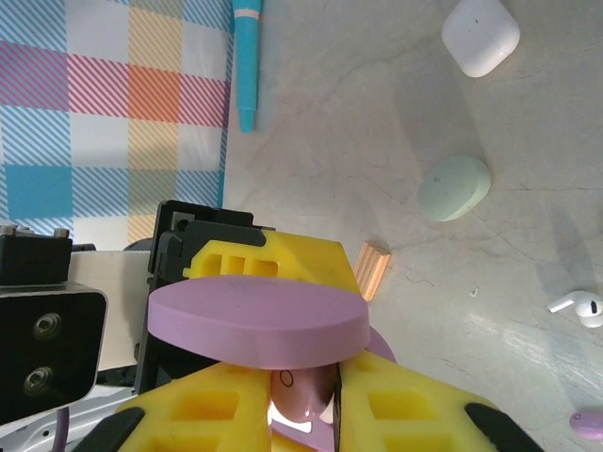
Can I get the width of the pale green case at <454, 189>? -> about 41 millimetres
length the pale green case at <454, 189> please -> about 60 millimetres
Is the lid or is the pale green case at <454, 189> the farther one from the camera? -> the pale green case
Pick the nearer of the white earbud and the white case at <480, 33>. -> the white earbud
